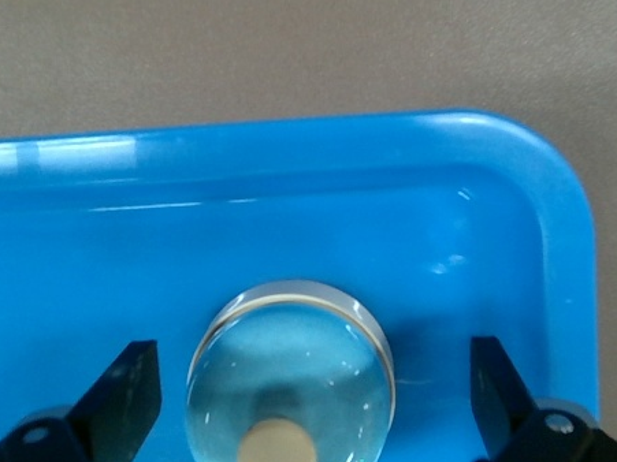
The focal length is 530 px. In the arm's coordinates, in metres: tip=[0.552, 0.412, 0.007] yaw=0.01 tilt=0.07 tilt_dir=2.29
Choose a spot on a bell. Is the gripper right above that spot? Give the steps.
Bell: at (293, 380)
Going straight down, the gripper lands at: (314, 347)
Error right in the image ≈ -0.003 m
Error up in the image ≈ 0.003 m
Image right, in the arm's axes = (cos(yaw), sin(yaw)) = (cos(0.01), sin(0.01)) = (1.000, 0.010)
Image up, in the arm's axes = (-sin(yaw), cos(yaw)) = (-0.010, 1.000)
Move = error right · image right + error up · image up = -0.003 · (1.000, 0.010) + 0.003 · (-0.010, 1.000) = (-0.003, 0.003) m
Target = tip + move = (0.552, 0.412) + (-0.003, 0.003) = (0.549, 0.415) m
Distance to move = √((-0.003)² + 0.003²) = 0.004 m
Lined up (within 0.02 m)? 0.004 < 0.02, so yes
